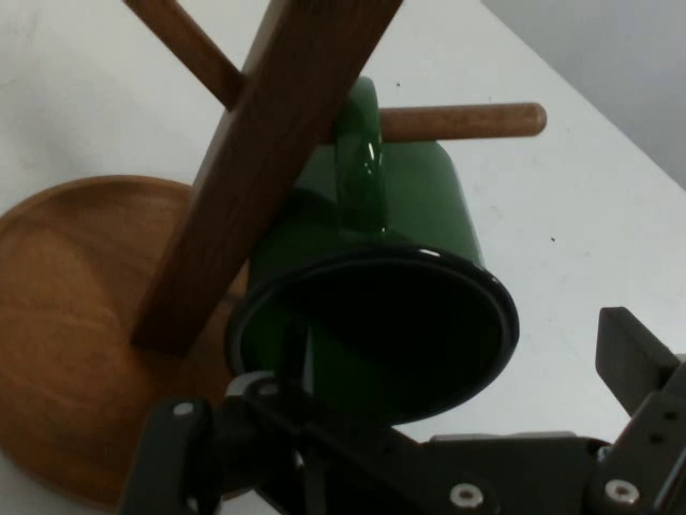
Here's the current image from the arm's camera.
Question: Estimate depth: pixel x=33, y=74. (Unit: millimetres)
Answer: Somewhere near 318 mm.

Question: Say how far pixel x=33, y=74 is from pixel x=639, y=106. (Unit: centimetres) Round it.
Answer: approx 82 cm

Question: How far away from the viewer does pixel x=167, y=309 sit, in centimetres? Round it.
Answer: 22 cm.

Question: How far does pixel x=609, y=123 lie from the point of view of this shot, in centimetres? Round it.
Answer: Maybe 60 cm.

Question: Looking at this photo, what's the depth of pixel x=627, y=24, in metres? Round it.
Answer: It's 0.84 m away.

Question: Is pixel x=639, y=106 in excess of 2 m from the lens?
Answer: No.

